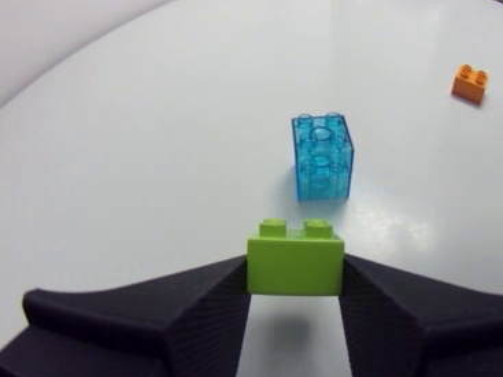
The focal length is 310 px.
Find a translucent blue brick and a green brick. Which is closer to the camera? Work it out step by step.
Translucent blue brick: at (321, 133), depth ≈ 16.8 cm
Green brick: at (293, 255), depth ≈ 10.2 cm
Comparison: 10.2 < 16.8
Closer to the camera: green brick
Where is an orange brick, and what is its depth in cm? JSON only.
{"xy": [469, 80], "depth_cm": 24.4}
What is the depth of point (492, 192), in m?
0.181
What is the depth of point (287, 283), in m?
0.103
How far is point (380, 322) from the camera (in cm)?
6.9
